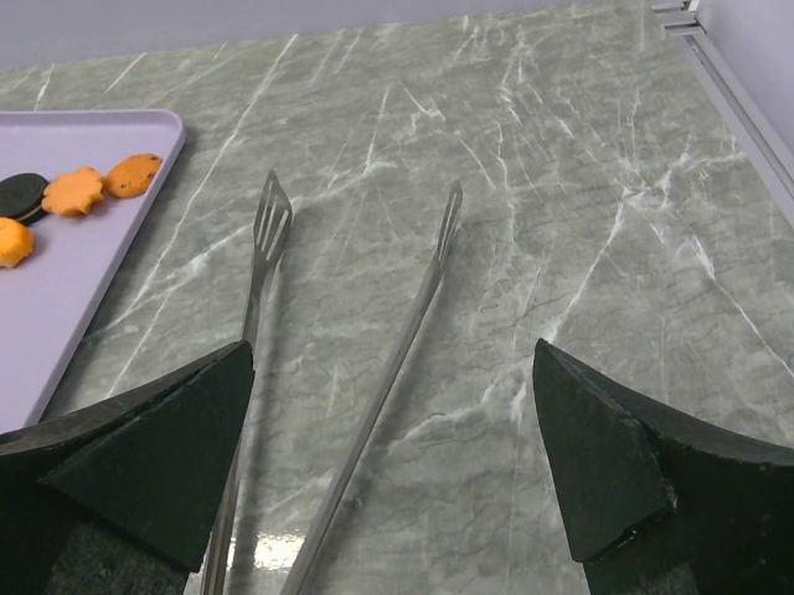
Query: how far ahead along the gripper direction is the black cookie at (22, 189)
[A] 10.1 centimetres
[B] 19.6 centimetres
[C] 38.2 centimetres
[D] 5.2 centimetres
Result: B
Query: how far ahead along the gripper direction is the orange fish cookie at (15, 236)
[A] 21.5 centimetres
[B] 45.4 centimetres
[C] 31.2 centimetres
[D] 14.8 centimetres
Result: D
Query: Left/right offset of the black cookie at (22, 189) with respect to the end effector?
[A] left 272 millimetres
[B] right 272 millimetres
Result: A
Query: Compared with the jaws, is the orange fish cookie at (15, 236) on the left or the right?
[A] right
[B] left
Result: B
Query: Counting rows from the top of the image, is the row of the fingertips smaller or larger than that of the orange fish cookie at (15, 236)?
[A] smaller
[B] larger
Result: B
